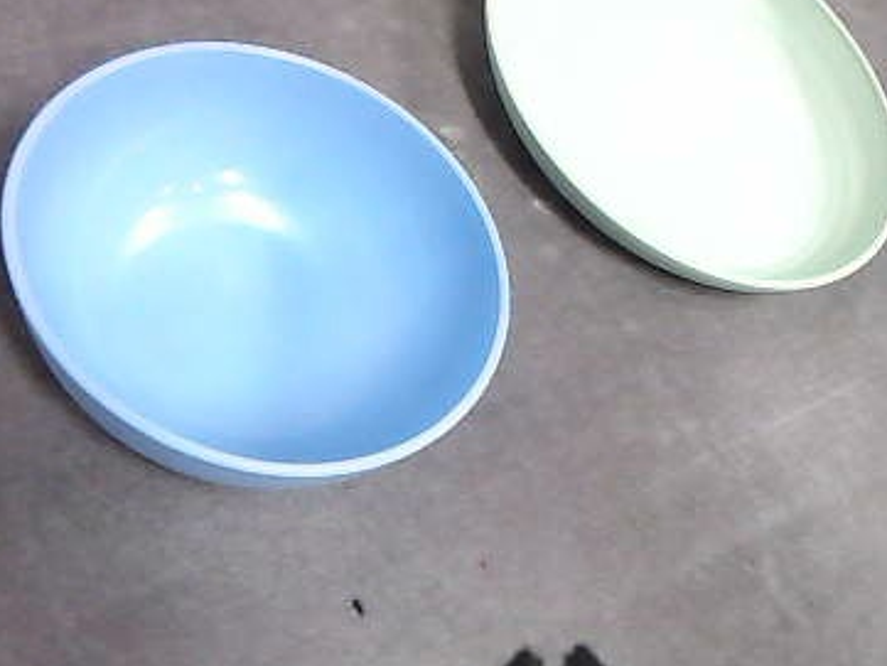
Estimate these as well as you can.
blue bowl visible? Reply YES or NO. YES.
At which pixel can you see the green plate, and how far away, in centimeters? column 691, row 84, 49.5cm
